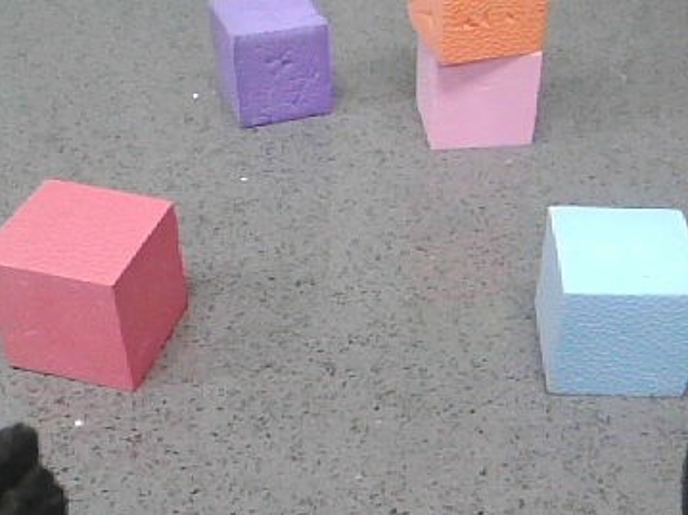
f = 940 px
What's the depth of point x=476, y=460 in this frame (centimeters)? Answer in JSON. -> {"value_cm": 37.6}
At what distance from the camera does point x=549, y=96 appear (centimeters)? Answer in JSON. -> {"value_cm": 61.1}
Is point x=296, y=502 or point x=322, y=305 the nearer one? Answer in JSON. -> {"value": "point x=296, y=502"}
Checking: how far is point x=273, y=299 from point x=472, y=4 (centimeters)? Answer in JSON. -> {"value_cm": 18.9}
